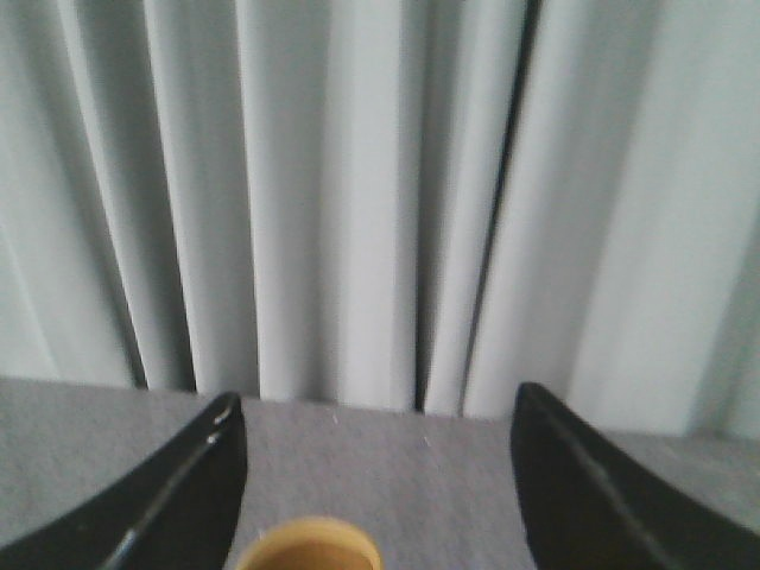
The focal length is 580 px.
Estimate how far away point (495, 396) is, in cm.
64.9
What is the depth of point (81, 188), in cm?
64.0
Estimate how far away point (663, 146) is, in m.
0.527
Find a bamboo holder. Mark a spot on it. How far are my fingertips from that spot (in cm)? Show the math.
Where the fingertips would meet: pixel (390, 431), depth ≈ 11.7 cm
Bamboo holder: pixel (309, 543), depth ≈ 35.9 cm
Forward = object depth - fingertip depth = 35.9 - 11.7 = 24.2 cm
Right of the fingertips ≈ -4.4 cm
Down from the fingertips ≈ 13.4 cm
Total distance = sqrt(forward^2 + right^2 + down^2) = sqrt(24.2^2 + (-4.4)^2 + 13.4^2) = 28.0 cm
